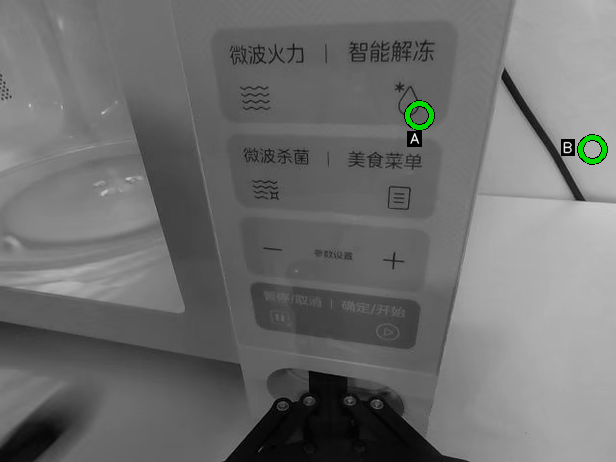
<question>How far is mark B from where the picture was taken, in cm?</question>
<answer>Around 35.9 centimetres</answer>
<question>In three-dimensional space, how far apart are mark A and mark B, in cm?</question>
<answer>Around 36.6 centimetres</answer>
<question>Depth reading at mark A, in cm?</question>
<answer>Around 9.3 centimetres</answer>
